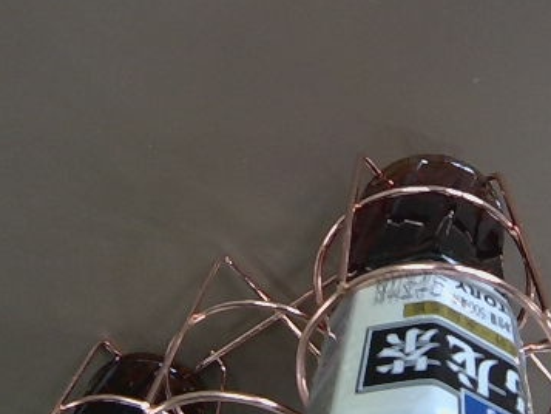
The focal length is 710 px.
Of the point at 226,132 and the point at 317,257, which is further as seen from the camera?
the point at 317,257

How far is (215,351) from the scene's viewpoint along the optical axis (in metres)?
0.393

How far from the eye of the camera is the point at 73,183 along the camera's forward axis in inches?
14.03

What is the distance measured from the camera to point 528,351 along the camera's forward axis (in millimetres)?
371

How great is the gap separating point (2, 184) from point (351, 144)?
0.174 metres

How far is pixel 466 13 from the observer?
30.9cm

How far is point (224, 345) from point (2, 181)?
0.142 meters

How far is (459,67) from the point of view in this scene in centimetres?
31.9

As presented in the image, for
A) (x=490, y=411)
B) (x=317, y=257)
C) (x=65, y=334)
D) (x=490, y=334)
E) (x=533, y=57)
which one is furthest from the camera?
(x=65, y=334)

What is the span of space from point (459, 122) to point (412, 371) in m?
0.176

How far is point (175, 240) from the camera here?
36.6 cm

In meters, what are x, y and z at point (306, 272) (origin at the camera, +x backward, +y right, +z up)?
(-0.370, 0.016, -0.033)

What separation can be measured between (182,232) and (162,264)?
0.072 ft

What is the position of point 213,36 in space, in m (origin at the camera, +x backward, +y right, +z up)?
(-0.320, -0.028, 0.078)

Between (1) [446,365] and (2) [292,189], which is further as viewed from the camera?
(2) [292,189]

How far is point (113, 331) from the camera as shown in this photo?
393mm

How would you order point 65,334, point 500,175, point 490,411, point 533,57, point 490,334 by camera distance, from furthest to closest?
point 65,334, point 500,175, point 533,57, point 490,334, point 490,411

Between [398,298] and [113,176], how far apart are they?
190mm

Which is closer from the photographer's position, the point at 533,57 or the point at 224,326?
the point at 533,57

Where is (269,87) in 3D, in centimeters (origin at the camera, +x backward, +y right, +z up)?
(-32.9, -0.3, 5.6)

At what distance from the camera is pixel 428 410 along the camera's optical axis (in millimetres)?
173

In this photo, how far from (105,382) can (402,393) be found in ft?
0.754

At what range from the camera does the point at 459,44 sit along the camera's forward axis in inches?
12.40
